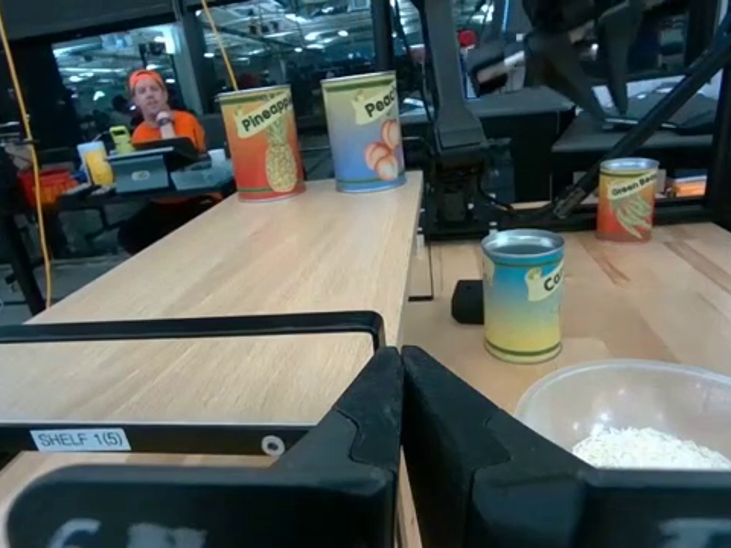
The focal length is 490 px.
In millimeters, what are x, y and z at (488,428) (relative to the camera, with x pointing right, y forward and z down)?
(17, 69, 21)

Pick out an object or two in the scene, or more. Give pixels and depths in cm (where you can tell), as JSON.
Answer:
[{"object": "pineapple can", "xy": [265, 140], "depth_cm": 44.7}, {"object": "shelf", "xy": [165, 326]}, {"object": "peach can", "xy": [364, 131], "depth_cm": 43.0}]

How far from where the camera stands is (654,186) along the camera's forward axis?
64.1 centimetres

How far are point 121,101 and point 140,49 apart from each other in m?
0.37

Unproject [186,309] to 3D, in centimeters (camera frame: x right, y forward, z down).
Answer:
(-8.9, 24.2, 1.8)

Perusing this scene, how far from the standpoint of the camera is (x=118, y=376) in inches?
7.22

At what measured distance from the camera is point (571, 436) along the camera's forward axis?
0.32m

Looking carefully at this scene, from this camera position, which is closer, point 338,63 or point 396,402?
point 396,402

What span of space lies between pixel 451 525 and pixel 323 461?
0.074 feet

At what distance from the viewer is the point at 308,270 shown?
27.6 cm

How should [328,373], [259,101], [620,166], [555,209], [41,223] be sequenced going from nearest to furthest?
1. [328,373]
2. [259,101]
3. [620,166]
4. [555,209]
5. [41,223]

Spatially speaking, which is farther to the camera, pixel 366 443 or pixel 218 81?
pixel 218 81

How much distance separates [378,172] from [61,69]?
12.132 ft

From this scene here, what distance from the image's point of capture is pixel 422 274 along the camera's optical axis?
2.120ft

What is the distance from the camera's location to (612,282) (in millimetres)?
555

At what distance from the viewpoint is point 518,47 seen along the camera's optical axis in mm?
427

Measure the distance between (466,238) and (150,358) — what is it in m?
0.61

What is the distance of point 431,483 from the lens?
3.03 inches
